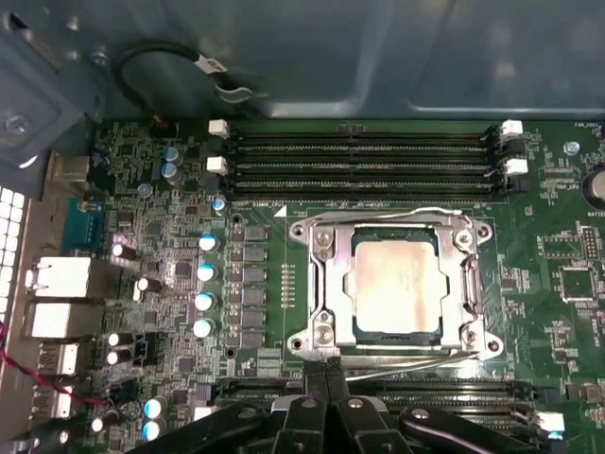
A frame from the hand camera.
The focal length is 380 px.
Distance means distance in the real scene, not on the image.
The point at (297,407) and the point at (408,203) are 12 centimetres apart.
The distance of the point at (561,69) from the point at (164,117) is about 19 centimetres.
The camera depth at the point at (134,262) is 19 centimetres.
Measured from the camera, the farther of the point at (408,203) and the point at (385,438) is the point at (408,203).
